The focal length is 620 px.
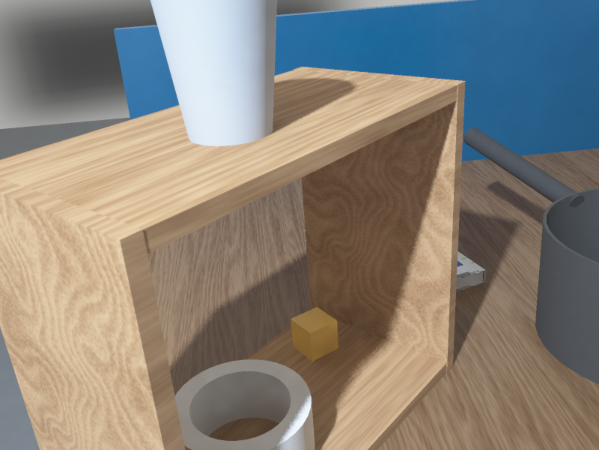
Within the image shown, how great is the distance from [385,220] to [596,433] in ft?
0.79

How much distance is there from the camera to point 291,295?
2.347 ft

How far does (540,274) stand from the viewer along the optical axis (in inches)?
23.57

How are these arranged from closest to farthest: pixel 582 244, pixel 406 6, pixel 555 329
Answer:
pixel 555 329 < pixel 582 244 < pixel 406 6

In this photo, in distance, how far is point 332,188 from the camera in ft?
1.90

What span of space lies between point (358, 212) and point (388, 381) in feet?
0.50

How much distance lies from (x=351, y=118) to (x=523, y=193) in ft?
2.02

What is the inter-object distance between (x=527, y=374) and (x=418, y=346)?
0.326 ft

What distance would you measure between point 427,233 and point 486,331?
16.0cm

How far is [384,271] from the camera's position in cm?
57.5

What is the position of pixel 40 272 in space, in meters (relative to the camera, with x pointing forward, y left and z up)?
(0.320, 0.133, -0.024)

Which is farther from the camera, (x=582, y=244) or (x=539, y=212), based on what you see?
(x=539, y=212)

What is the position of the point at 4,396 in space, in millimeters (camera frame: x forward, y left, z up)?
(1898, 898, -522)

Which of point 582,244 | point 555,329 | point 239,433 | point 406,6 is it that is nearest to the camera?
point 239,433

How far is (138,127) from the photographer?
0.41 m

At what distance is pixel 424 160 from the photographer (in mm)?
503

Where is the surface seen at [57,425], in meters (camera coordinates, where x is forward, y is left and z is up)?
(0.393, 0.153, -0.126)

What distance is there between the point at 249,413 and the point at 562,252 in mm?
301

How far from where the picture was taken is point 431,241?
0.53m

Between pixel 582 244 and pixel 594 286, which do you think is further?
pixel 582 244

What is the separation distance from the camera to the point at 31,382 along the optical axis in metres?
0.40

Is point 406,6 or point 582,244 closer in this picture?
point 582,244

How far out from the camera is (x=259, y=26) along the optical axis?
1.112 feet
